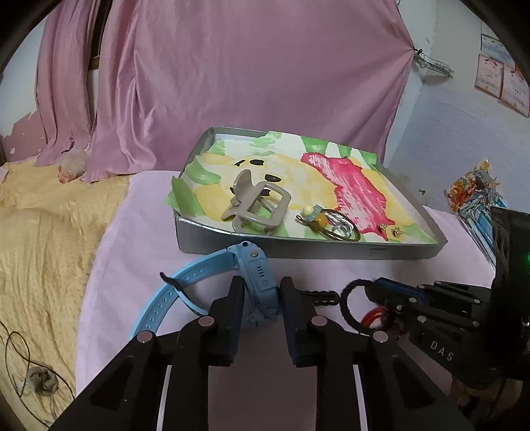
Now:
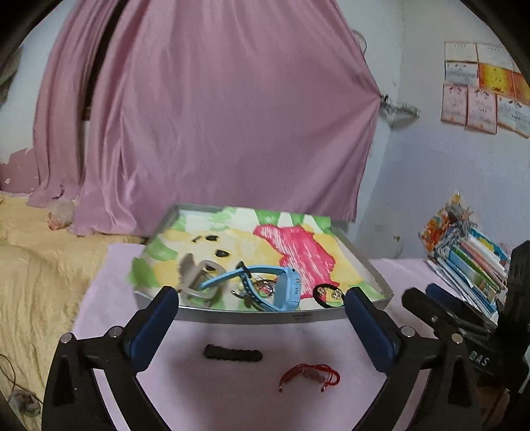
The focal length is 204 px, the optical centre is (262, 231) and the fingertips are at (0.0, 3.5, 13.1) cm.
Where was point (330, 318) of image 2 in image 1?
[397, 256]
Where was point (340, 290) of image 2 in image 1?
[399, 228]
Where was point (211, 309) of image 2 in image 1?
[280, 237]
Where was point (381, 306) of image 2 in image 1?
[433, 252]
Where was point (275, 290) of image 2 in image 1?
[339, 220]
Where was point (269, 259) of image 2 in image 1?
[324, 188]
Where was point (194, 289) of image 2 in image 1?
[254, 213]
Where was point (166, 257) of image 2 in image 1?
[207, 181]
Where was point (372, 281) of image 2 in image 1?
[423, 225]
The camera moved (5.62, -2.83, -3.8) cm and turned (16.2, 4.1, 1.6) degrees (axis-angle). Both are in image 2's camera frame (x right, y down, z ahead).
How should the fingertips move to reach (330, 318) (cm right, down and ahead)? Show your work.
Match in image 1: (397, 256)
Lens distortion: too large to triangulate
Estimated depth ≈ 22.9 cm
Right of the camera ≈ 8.6 cm
Down from the camera ≈ 10.9 cm
Offset = (right, down, depth) − fingertips = (8.6, 10.9, 22.9) − (0.0, 3.5, 13.1) = (8.6, 7.4, 9.8) cm
Between the fingers? no
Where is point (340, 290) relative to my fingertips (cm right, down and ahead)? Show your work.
Match in image 1: (399, 228)
Lens distortion: too large to triangulate
Estimated depth ≈ 27.8 cm
Right of the camera ≈ 11.6 cm
Down from the camera ≈ 8.8 cm
Offset = (right, down, depth) − fingertips = (11.6, 8.8, 27.8) − (0.0, 3.5, 13.1) = (11.6, 5.3, 14.7) cm
Between the fingers? no
